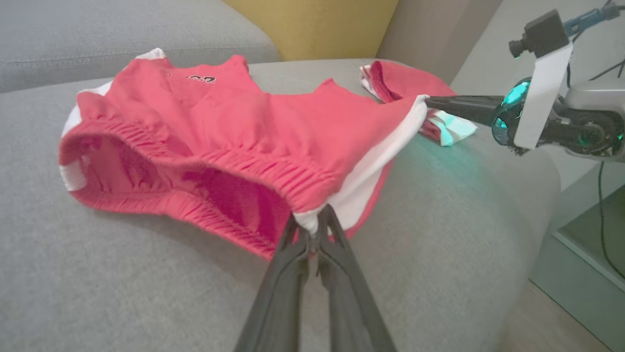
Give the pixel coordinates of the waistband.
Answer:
[271, 172]

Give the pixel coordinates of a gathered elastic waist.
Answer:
(203, 159)

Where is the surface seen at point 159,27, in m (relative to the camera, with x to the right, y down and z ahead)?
(-0.293, -0.285, 0.487)

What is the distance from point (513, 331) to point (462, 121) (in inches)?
23.38

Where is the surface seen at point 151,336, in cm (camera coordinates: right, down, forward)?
(-8.9, 8.9, 13.2)

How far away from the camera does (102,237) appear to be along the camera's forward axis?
159 mm

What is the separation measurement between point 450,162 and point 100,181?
376 millimetres

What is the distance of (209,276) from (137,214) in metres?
0.070

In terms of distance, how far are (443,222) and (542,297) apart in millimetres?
751

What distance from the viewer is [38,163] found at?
0.186m

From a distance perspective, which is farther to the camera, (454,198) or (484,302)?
(454,198)

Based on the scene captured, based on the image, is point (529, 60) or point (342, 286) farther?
point (529, 60)

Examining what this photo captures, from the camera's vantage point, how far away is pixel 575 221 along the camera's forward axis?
601 mm

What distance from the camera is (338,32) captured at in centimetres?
65.0

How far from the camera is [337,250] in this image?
0.079m

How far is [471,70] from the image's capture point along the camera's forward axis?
34.55 inches

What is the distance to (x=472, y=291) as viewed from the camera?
0.737 ft

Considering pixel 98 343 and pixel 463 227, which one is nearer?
pixel 98 343

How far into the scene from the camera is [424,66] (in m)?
0.757
